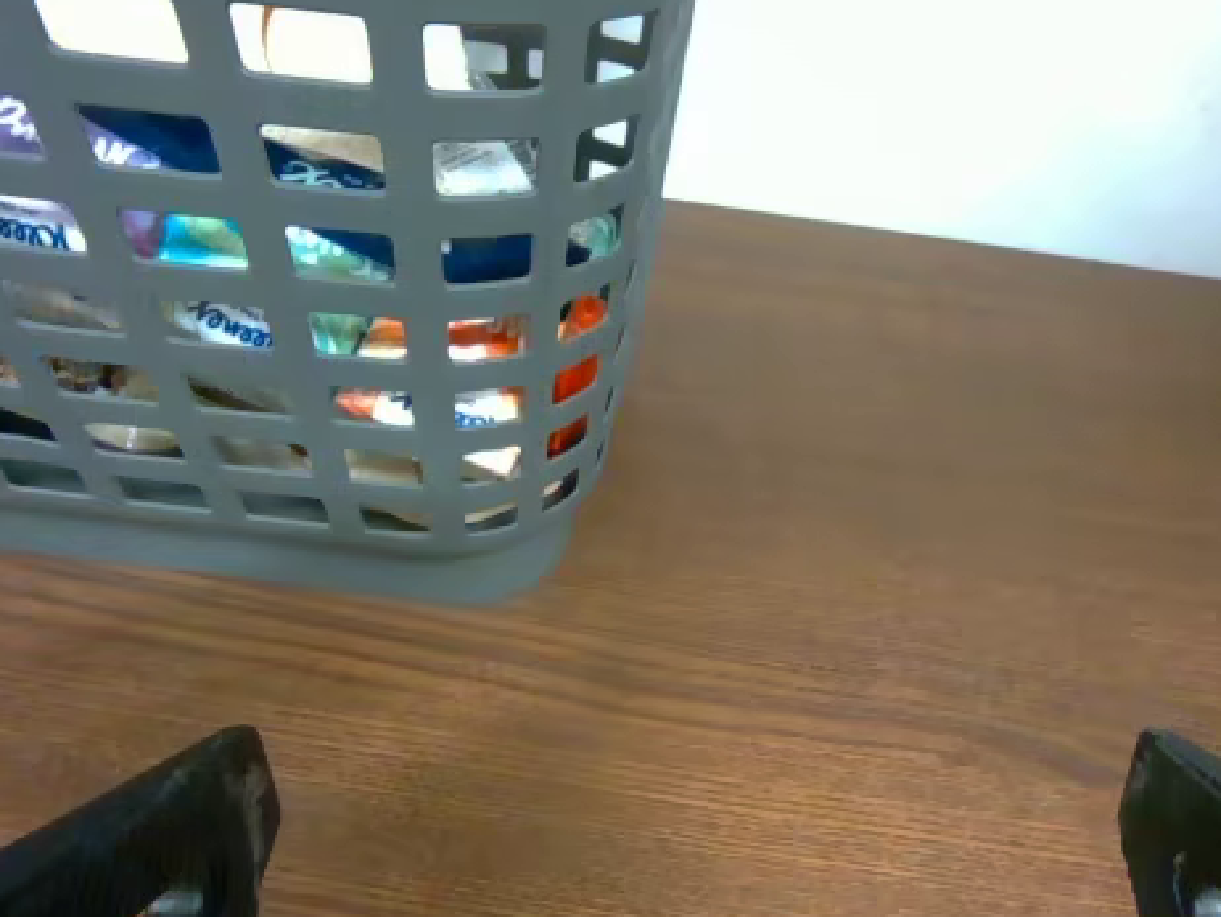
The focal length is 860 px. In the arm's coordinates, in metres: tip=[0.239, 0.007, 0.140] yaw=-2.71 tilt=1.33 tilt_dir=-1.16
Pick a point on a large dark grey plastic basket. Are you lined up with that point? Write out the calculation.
Large dark grey plastic basket: pixel (453, 561)
Where the gripper would land if lowered vertically: below the picture
Gap right in the picture ~ -0.071 m
Gap up in the picture ~ 0.149 m
Picture right, in the arm's axes = (cos(yaw), sin(yaw)) = (cos(-2.71), sin(-2.71)) = (-0.908, -0.418)
Picture up, in the arm's axes = (-sin(yaw), cos(yaw)) = (0.418, -0.908)
Move = gap right * picture right + gap up * picture up = -0.071 * (-0.908, -0.418) + 0.149 * (0.418, -0.908) = (0.127, -0.106) m
Target = tip + move = (0.239, 0.007) + (0.127, -0.106) = (0.366, -0.099) m
Distance to move = sqrt(0.127**2 + (-0.106)**2) = 0.165 m
Lined up (within 0.02 m)? 0.165 >= 0.02, so no
